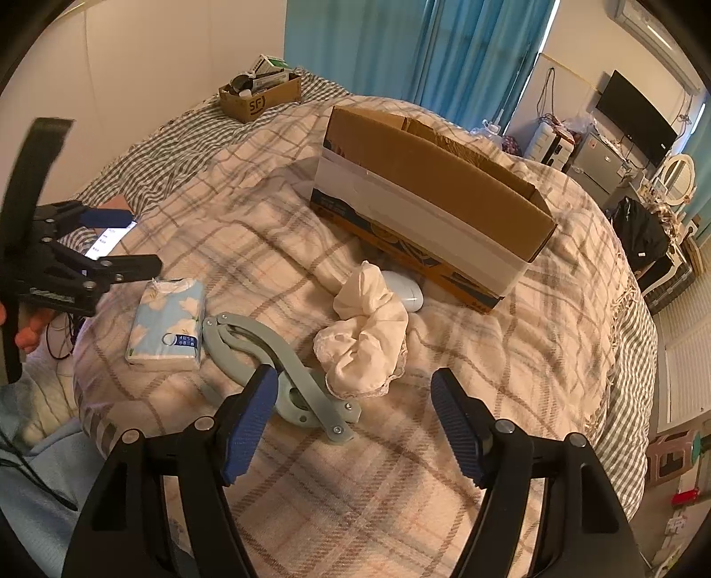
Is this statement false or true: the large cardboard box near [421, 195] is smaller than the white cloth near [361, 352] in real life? False
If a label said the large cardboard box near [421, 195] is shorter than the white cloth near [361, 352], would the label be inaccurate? Yes
